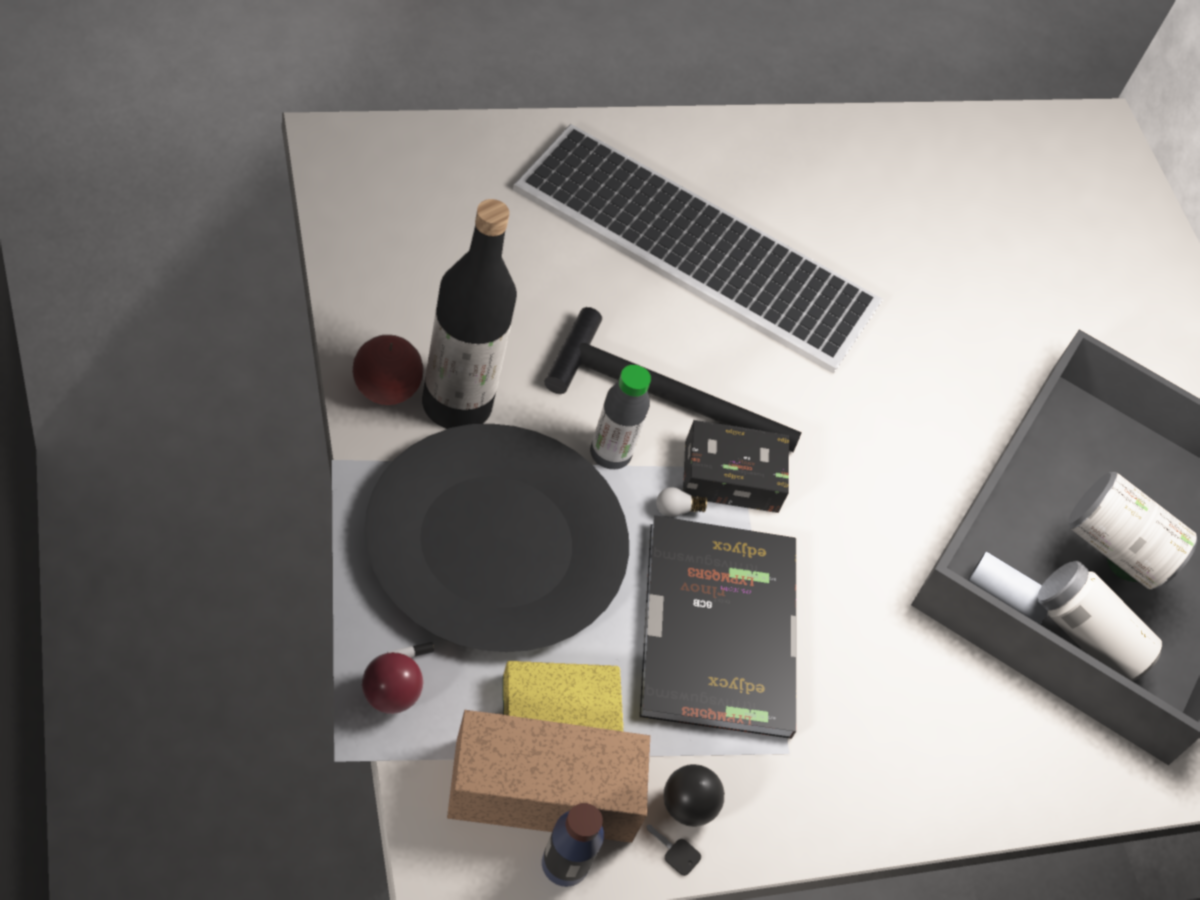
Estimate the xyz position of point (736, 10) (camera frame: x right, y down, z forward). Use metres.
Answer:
(0.269, -0.865, 3.271)

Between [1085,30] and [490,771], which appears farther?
[1085,30]

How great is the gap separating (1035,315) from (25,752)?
1283 mm

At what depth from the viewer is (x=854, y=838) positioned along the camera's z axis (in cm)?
156.8

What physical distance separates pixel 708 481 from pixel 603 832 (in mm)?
421

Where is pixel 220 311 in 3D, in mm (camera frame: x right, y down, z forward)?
(-601, -219, 2633)

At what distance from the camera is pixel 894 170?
6.867ft

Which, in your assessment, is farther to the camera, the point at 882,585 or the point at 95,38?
the point at 95,38

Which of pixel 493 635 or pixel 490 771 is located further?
pixel 493 635

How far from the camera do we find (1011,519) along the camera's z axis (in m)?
1.811

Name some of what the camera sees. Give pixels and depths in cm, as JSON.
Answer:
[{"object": "plate", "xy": [497, 537], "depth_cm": 167.8}, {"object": "hammer", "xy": [660, 383], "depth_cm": 180.3}]

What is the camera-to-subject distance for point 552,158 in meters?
1.974

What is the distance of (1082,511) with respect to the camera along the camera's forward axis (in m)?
1.703

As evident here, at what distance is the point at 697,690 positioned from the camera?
1.606 m

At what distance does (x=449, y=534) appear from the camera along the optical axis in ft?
5.480

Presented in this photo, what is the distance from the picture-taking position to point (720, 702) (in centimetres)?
160.3

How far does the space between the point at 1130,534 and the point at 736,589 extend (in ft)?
1.319

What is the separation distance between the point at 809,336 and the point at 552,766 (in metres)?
0.646
